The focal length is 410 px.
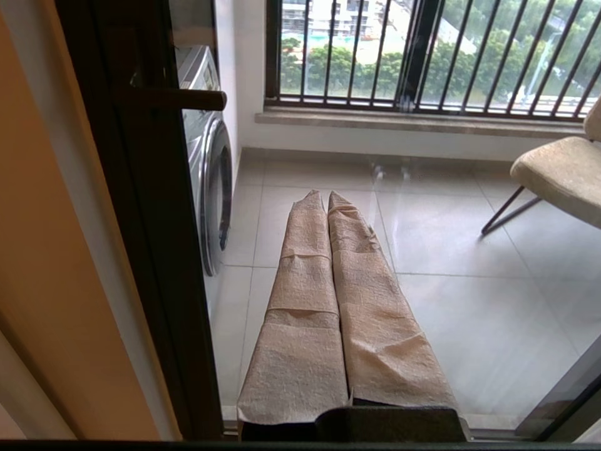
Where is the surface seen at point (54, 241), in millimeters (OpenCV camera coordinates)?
(-311, 20, 501)

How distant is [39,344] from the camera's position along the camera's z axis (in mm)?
632

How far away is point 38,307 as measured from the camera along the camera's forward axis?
577mm

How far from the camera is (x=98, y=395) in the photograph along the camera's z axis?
73.2 centimetres

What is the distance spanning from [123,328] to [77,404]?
26.0cm

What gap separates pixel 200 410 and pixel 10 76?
2.735 ft

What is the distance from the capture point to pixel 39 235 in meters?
0.49

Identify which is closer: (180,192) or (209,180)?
(180,192)

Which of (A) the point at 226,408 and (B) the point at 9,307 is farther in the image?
(A) the point at 226,408

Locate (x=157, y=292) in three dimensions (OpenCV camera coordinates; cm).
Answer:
(-24.4, 11.6, 68.4)

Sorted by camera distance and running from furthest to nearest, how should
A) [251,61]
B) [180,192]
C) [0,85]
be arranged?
[251,61] → [180,192] → [0,85]

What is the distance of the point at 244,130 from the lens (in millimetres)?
2047

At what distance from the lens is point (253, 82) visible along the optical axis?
76.05 inches

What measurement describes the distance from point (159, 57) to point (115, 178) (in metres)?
0.18

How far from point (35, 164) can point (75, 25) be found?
154 millimetres

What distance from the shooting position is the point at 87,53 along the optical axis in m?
0.44

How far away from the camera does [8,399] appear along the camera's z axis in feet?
2.00

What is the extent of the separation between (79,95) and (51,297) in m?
0.29

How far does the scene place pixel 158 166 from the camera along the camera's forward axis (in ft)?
1.77

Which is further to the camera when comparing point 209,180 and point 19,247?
point 209,180

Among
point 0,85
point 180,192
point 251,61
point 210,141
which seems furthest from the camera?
point 251,61

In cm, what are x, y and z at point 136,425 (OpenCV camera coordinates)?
(-33.6, 41.2, 81.2)

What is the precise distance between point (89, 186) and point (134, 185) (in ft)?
0.20
